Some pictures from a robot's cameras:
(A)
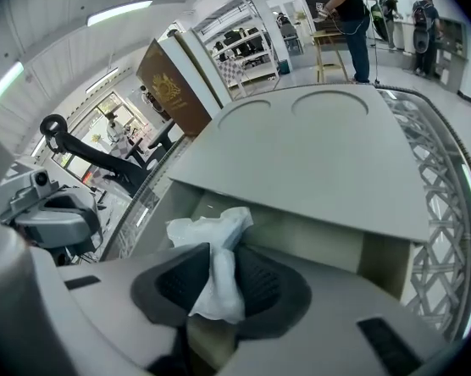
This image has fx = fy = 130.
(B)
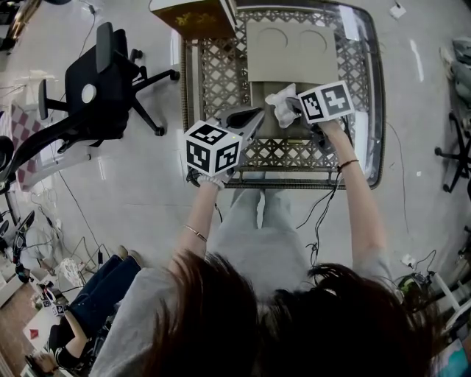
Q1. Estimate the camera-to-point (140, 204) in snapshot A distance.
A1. 26.0cm

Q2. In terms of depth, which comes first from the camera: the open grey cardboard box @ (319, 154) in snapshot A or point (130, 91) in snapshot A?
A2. the open grey cardboard box @ (319, 154) in snapshot A

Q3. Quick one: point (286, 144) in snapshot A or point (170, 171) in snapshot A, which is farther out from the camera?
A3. point (170, 171) in snapshot A

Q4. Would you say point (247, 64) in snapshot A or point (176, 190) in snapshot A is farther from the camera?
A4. point (247, 64) in snapshot A

